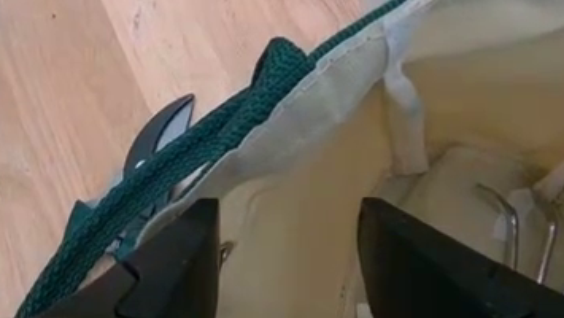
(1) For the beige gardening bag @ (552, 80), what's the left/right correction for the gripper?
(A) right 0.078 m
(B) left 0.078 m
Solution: A
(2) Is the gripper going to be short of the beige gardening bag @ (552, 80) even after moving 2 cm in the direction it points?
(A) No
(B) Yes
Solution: B
